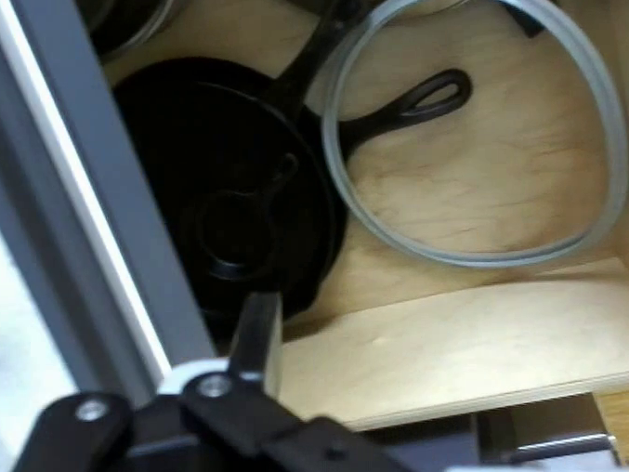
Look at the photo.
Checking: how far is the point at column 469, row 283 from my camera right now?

0.678 meters

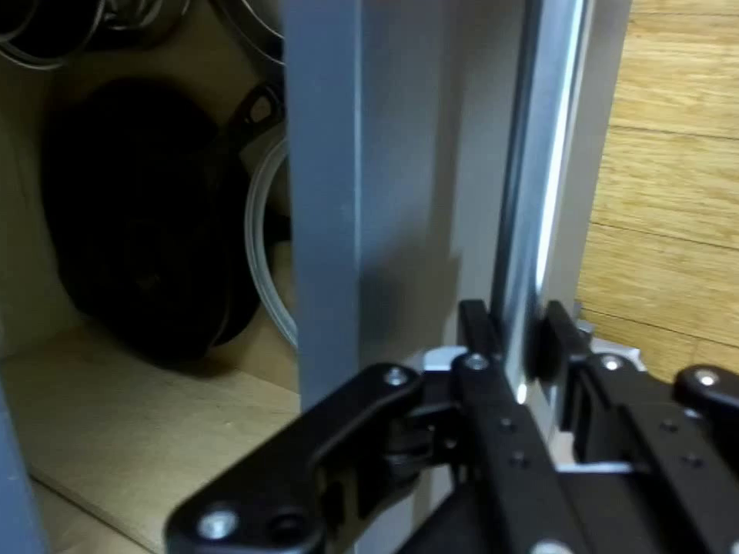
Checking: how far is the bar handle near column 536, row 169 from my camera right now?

0.137 meters

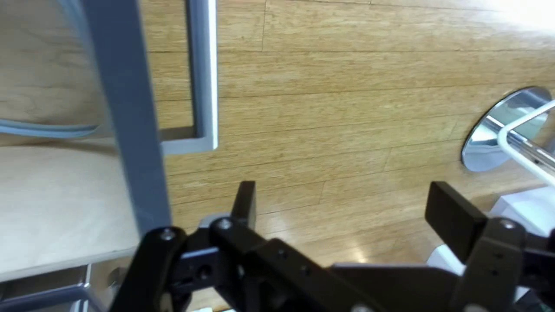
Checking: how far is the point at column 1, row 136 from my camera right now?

0.388 meters

